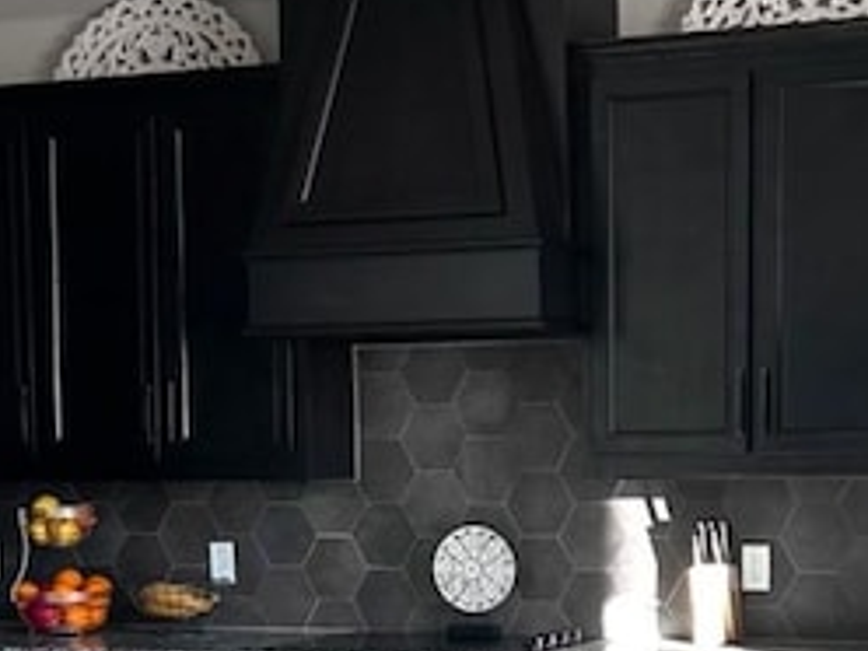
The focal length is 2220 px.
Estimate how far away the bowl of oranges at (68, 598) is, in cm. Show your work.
Endpoints: (12, 602), (113, 602)
Physical span ≈ 27.7 cm
Apparent span = 113 - 12 = 101 px
Distance = focal length · physical span / apparent span = 2220 · 27.7 / 101 = 608.9 cm
